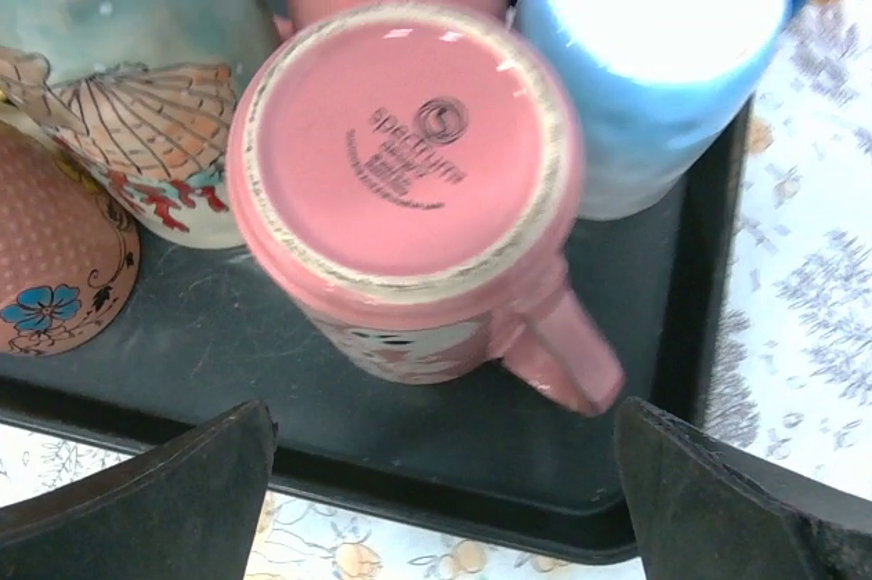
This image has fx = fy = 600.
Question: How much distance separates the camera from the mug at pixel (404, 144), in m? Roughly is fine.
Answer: 0.14 m

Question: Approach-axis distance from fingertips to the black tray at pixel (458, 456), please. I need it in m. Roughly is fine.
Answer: 0.04 m

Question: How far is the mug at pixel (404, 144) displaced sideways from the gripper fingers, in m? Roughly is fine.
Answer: 0.01 m left

